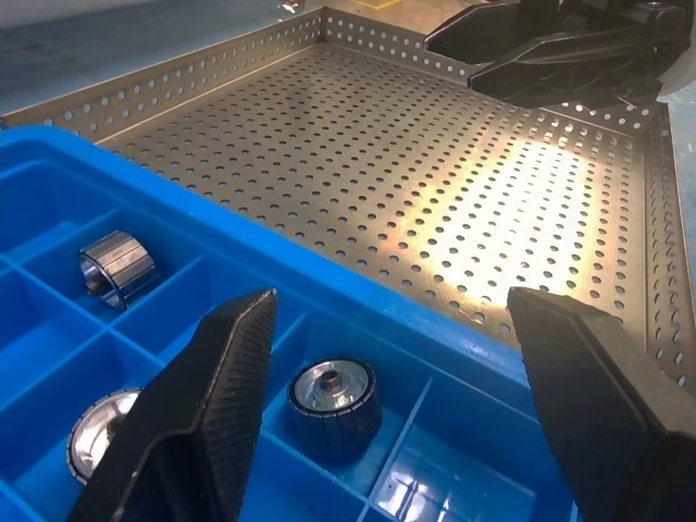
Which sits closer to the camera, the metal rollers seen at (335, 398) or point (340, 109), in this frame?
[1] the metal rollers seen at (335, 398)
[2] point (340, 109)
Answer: [1] the metal rollers seen at (335, 398)
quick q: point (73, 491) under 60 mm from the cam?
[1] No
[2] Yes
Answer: [1] No
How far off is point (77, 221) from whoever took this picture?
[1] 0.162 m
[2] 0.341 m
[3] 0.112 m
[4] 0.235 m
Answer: [4] 0.235 m
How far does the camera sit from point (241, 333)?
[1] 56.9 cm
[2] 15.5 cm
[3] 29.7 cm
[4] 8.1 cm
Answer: [4] 8.1 cm
